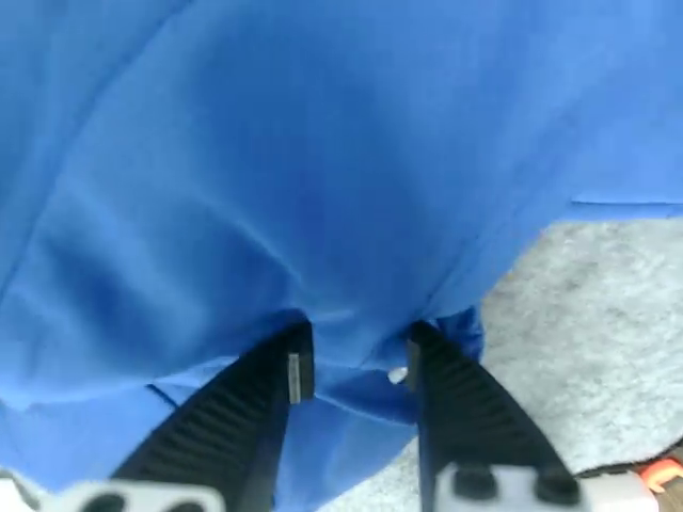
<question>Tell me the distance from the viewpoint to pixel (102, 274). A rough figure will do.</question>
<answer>approx. 5 inches</answer>
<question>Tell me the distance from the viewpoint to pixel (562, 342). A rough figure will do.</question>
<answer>approx. 7 inches</answer>
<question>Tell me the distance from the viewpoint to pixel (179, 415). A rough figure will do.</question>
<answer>approx. 4 inches</answer>
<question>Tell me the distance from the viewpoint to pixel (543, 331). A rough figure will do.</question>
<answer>approx. 6 inches</answer>
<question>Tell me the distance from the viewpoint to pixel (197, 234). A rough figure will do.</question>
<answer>approx. 4 inches</answer>
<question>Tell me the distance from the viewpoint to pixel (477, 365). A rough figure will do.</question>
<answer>approx. 4 inches</answer>
